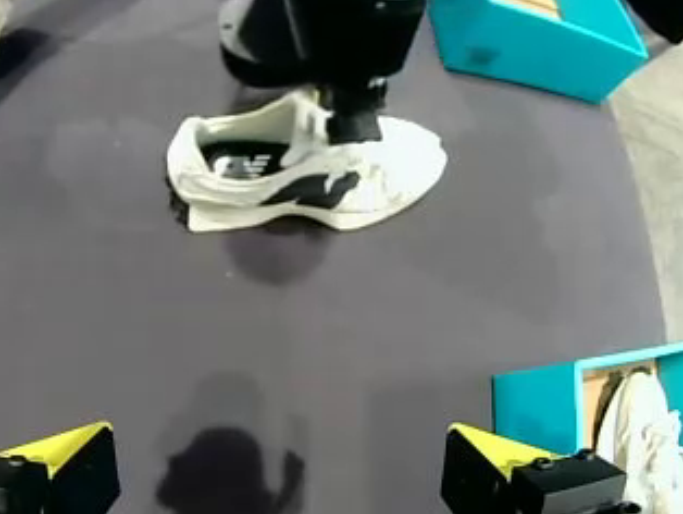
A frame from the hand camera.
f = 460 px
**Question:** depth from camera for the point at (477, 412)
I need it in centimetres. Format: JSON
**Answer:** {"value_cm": 46.2}

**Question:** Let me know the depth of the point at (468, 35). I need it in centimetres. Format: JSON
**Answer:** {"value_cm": 52.8}

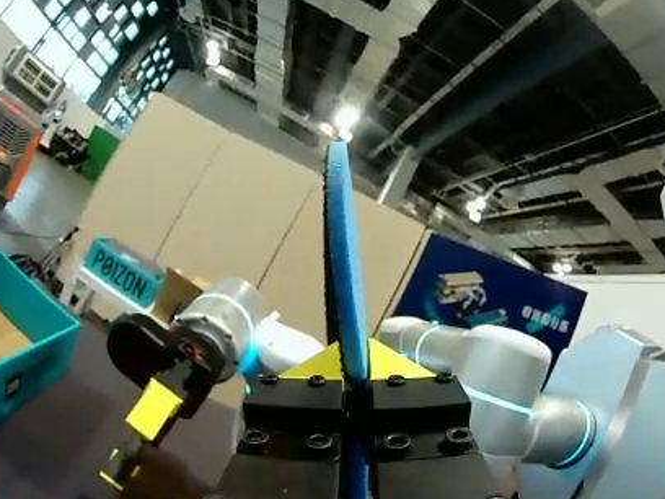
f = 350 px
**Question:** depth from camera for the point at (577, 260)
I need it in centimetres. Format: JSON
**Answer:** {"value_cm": 713.4}

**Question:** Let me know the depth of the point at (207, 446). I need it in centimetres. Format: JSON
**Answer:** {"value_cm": 71.2}

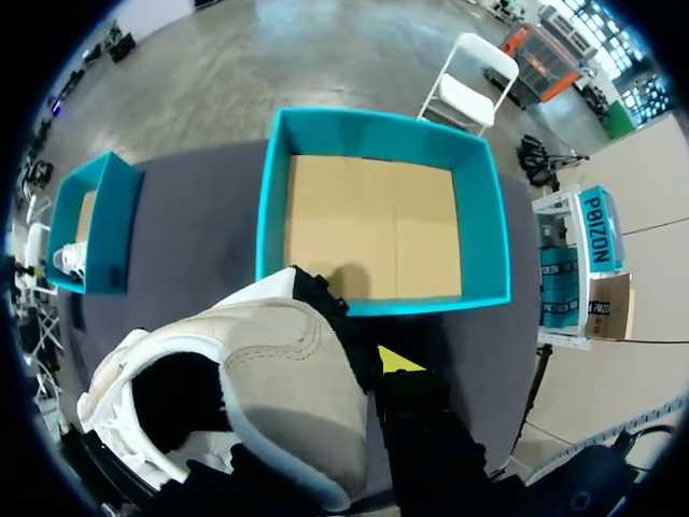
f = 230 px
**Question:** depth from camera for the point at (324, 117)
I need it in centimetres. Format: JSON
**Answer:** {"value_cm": 29.9}

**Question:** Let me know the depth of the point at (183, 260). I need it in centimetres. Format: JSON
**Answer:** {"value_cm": 35.0}

